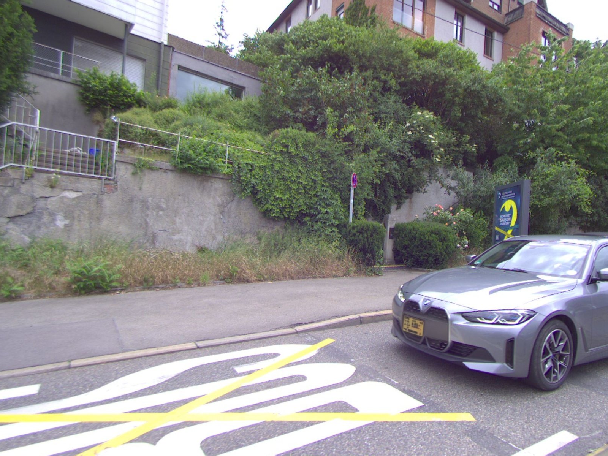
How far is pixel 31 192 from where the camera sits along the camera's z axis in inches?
312

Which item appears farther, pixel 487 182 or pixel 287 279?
pixel 487 182

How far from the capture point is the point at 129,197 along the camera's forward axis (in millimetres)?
8929

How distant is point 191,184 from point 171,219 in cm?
102

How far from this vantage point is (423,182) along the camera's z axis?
1536 cm

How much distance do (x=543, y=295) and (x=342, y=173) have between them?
799 cm

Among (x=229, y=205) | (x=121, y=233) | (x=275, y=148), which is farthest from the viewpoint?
(x=275, y=148)

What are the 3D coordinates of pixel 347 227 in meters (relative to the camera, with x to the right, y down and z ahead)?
(1.18, -0.02, 10.10)

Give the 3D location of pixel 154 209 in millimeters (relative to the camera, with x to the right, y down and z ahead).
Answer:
(-3640, -438, 9253)

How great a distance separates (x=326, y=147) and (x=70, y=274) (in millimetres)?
7594

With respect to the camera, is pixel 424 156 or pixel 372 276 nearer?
pixel 372 276

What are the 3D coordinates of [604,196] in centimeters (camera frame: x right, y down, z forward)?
(1253, -127, 1523)

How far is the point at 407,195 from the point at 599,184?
7705mm

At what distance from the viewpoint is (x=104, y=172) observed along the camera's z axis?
1035cm

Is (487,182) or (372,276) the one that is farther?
(487,182)

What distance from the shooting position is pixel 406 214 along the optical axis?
1516cm

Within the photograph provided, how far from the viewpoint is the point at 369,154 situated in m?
11.9

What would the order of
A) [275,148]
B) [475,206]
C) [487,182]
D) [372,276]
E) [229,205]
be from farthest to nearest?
[475,206]
[487,182]
[275,148]
[229,205]
[372,276]

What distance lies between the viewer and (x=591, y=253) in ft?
16.1

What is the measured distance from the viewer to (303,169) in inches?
440

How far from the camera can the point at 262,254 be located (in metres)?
9.99

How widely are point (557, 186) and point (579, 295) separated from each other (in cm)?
964

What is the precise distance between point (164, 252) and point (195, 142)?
322 centimetres
